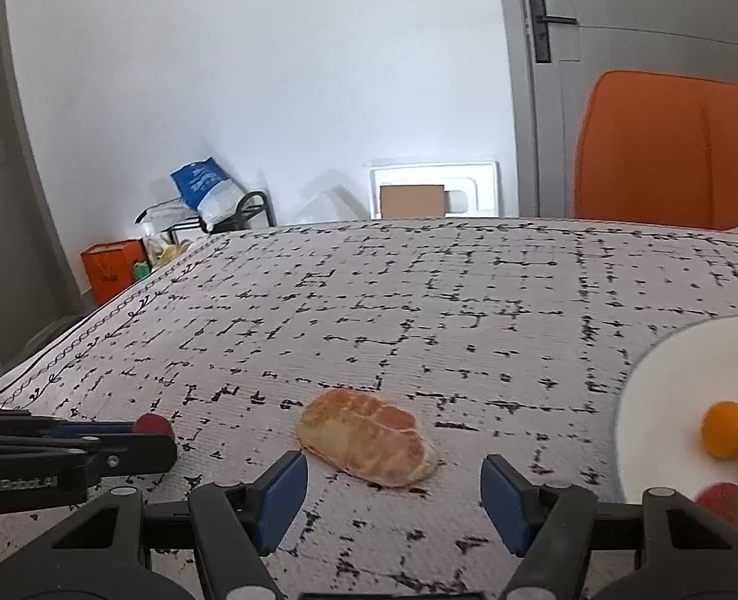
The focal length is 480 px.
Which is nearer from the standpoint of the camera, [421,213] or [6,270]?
[421,213]

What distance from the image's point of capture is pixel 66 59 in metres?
1.916

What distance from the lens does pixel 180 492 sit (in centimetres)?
20.4

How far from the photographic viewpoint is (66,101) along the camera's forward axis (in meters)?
2.042

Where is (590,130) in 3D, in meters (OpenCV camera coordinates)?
(0.294, -0.237, 0.567)

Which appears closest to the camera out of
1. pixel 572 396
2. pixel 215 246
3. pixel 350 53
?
pixel 572 396

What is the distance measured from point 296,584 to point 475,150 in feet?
5.350

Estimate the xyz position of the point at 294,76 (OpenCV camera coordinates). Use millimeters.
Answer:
(-289, -864, 1681)

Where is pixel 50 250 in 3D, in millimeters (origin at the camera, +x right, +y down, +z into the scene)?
(-1825, -331, 2290)

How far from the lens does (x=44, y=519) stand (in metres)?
0.193

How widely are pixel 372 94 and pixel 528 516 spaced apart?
1.734 meters

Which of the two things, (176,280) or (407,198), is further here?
(407,198)

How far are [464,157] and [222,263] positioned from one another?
1336 mm

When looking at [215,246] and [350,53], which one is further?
[350,53]

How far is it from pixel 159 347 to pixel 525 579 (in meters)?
0.327

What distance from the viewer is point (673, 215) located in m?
0.577

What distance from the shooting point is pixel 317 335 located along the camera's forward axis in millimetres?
303

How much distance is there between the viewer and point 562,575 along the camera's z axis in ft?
0.185

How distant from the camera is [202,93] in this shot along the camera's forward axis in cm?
183.1

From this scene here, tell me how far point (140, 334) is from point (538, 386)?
310 mm

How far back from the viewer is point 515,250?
37.7 centimetres

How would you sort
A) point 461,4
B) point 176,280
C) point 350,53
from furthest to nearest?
point 350,53 > point 461,4 > point 176,280

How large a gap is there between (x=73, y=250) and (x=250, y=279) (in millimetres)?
2628
